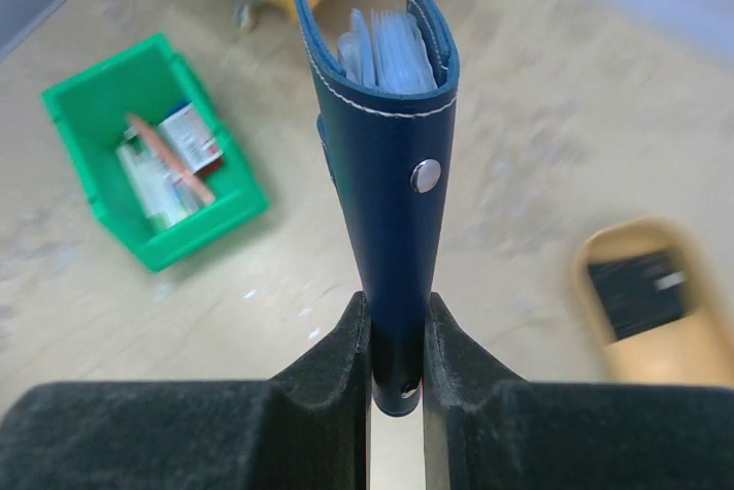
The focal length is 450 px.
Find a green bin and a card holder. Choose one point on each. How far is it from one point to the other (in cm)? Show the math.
Green bin: pixel (138, 83), depth ≈ 41.7 cm
Card holder: pixel (384, 128), depth ≈ 7.6 cm
Difference across the image ≈ 28.3 cm
Depth difference = 41.7 - 7.6 = 34.1 cm
Distance = √(difference across the image² + depth difference²) = √(28.3² + 34.1²) = 44.3 cm
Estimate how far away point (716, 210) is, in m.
0.42
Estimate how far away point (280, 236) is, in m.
0.42
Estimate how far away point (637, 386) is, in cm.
3.5
